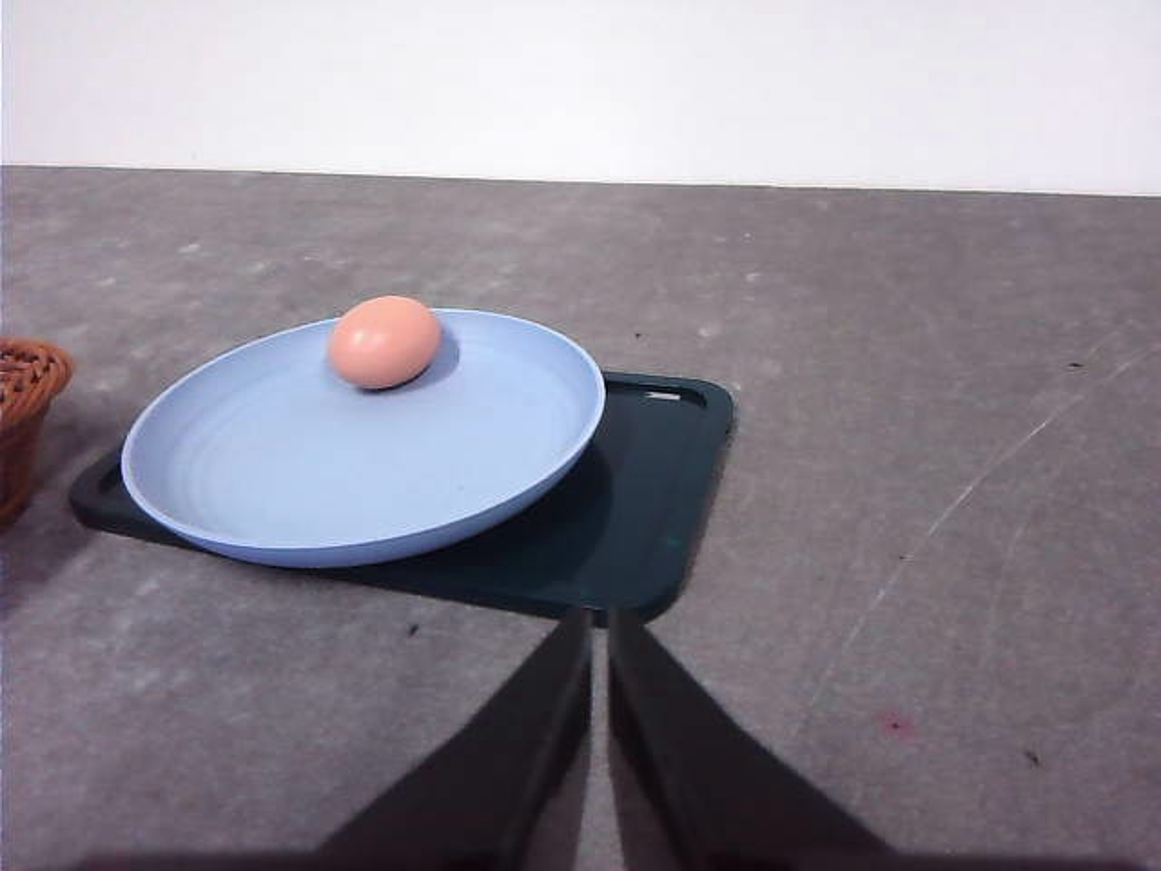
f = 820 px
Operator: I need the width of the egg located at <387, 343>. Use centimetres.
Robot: Approximately 5.4 cm.
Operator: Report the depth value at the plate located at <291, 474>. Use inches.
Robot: I'd estimate 13.8 in.
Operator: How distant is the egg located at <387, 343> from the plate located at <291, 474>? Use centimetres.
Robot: Somewhere around 7.9 cm.
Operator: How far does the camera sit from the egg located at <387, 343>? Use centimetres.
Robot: Looks like 39.2 cm.
